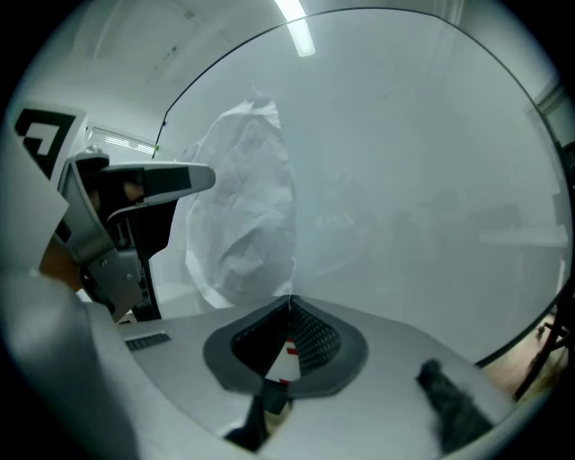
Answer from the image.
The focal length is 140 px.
Between the spot at (237, 172) and the spot at (412, 243), the one that lies farther from the camera is the spot at (237, 172).
The depth at the paper @ (243, 207) is 14.8 cm.
The Euclidean distance from the paper @ (243, 207) to the spot at (276, 212) measures 4.1 cm.
The distance between the lens and the spot at (225, 245) is 15.3 cm.
The spot at (249, 107) appears at a camera distance of 14.8 cm.
A straight line from the spot at (225, 245) to the spot at (237, 172) would be 9.0 cm long.
Between the spot at (276, 212) and the spot at (337, 260), the one that comes first in depth is the spot at (337, 260).
